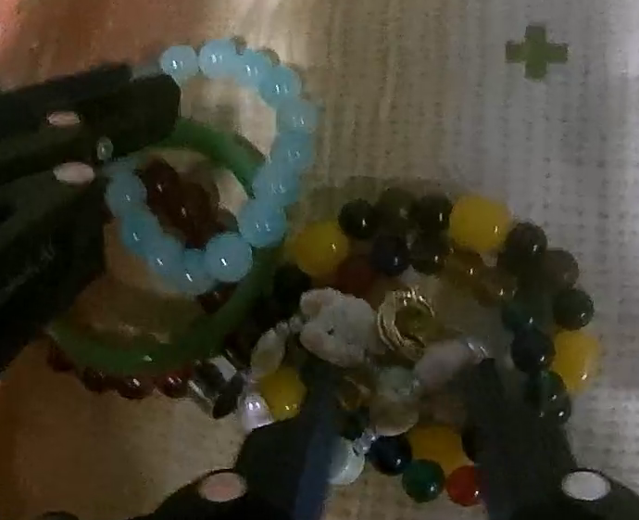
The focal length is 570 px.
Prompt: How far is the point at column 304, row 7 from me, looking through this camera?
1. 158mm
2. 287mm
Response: 1. 158mm

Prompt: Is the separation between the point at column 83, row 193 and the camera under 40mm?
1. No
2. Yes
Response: 1. No

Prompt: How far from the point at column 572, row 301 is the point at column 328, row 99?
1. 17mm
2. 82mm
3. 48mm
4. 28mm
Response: 2. 82mm

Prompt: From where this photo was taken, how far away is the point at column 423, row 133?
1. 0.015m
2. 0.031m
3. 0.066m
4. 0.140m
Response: 4. 0.140m

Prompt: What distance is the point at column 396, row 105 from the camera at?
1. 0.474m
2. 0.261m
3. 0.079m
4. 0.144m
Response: 4. 0.144m

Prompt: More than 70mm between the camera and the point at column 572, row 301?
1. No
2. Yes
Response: 2. Yes

